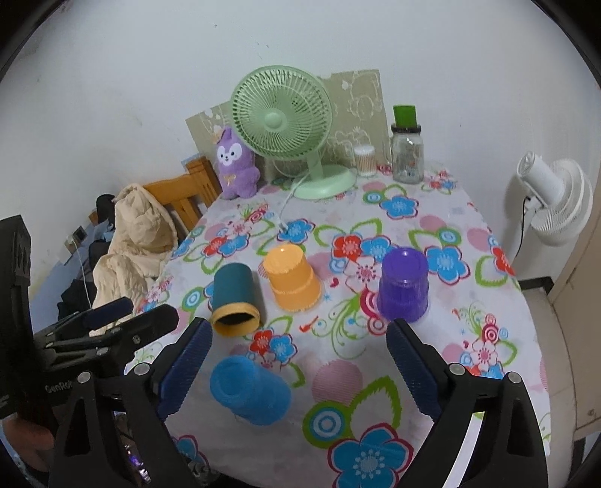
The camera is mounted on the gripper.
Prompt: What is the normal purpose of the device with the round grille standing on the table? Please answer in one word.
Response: Cooling

Prompt: If I'm looking through this camera, how far away is the purple cup seen at (404,285)? Tell me briefly.
Response: About 22.0 centimetres.

Prompt: Give the depth of point (476,132) relative to the camera. Tell me briefly.
Response: 45.6 centimetres, roughly.

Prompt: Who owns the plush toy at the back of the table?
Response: The photo does not show who owns the plush toy.

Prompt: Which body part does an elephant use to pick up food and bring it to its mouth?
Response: An elephant uses its trunk to pick up food and bring it to its mouth.

Prompt: Identify whichever of point (102,257) and point (364,409) lies farther from the camera. Tell me briefly.
Response: Farther: point (102,257)

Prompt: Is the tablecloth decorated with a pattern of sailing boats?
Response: No, it has a floral pattern.

Prompt: Pick the nearer of the orange cup seen at (293,280) and the blue cup seen at (250,390). Tell me briefly.
Response: Should be the blue cup.

